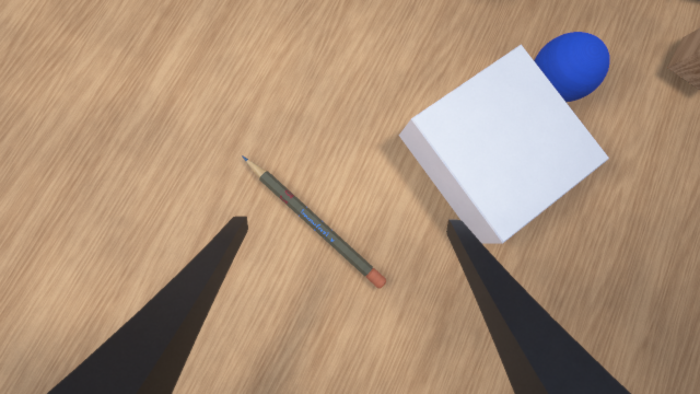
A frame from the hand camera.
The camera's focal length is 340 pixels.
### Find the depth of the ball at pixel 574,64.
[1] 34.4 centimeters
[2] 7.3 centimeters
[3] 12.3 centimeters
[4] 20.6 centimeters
[4]

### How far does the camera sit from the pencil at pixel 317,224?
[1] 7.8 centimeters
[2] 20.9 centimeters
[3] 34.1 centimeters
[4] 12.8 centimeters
[2]

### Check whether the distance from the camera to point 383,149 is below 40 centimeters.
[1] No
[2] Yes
[2]

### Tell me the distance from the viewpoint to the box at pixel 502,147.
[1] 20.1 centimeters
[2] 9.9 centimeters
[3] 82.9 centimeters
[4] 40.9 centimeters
[1]

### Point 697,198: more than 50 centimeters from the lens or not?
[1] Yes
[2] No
[2]

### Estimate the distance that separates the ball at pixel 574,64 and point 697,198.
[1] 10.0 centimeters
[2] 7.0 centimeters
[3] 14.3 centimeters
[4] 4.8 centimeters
[3]

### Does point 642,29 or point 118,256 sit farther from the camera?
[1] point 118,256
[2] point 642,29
[2]

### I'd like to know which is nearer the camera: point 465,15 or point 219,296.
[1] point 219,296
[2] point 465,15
[1]

